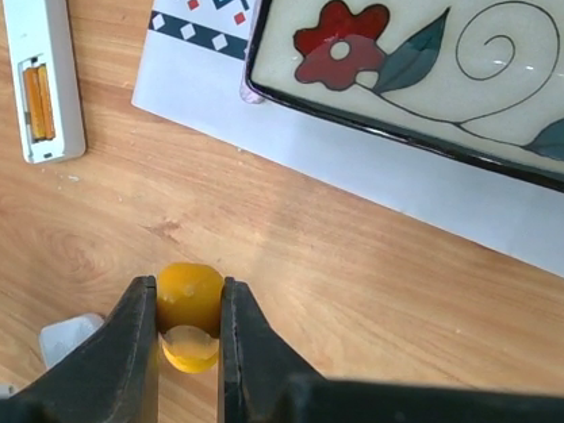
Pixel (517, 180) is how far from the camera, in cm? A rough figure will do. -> Its depth is about 25 cm.
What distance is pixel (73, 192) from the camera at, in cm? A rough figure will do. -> Maybe 34 cm.
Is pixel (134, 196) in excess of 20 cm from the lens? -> yes
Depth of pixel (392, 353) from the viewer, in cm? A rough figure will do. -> About 27 cm.
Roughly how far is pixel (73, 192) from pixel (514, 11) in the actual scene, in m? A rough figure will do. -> About 0.25 m.
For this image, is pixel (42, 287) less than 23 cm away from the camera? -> no
